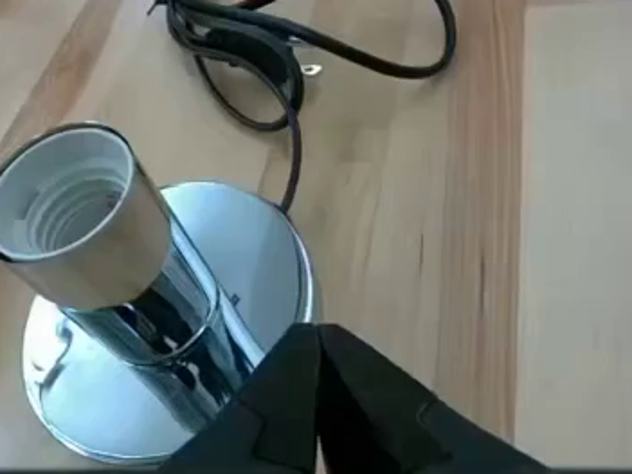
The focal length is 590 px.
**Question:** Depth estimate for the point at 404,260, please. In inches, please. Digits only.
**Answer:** 7.7

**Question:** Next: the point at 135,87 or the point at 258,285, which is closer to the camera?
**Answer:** point at 258,285

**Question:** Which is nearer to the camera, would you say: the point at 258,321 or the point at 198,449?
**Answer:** point at 198,449

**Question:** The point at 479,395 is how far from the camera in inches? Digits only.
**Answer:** 6.6

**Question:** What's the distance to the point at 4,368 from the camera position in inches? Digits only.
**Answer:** 7.8

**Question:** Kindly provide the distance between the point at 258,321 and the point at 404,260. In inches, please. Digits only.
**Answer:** 2.1

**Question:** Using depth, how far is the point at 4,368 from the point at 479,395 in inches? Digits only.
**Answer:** 6.3

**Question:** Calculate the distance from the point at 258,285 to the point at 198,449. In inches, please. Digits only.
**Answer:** 4.9

